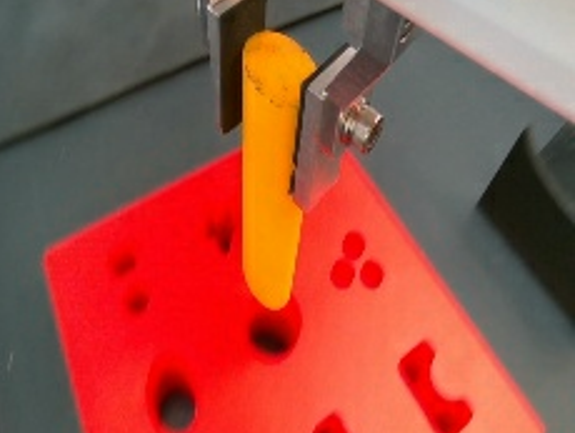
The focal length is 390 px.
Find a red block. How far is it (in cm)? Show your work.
Location: (368, 406)
Edge pixels: (78, 411), (467, 317)
Span in pixels = √((467 − 78)² + (411 − 317)²) = 400 px
Real span ≈ 24.3 cm
Distance from the camera = focal length × real span / span in pixels = 390 × 24.3 / 400 = 23.7 cm
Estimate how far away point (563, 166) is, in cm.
35.8
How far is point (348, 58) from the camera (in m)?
0.114
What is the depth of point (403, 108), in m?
0.412
